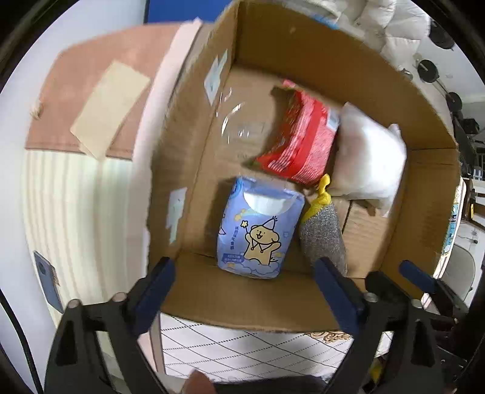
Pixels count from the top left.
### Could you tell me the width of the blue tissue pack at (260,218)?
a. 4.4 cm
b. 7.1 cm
b

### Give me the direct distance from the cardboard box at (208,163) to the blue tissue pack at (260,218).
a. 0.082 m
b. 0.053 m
a

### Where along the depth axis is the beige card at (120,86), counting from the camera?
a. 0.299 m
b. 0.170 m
b

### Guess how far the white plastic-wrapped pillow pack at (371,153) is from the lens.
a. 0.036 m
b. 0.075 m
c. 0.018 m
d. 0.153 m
d

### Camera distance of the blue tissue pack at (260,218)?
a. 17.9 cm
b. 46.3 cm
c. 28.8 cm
a

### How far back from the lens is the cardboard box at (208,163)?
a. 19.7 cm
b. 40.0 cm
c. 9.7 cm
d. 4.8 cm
a

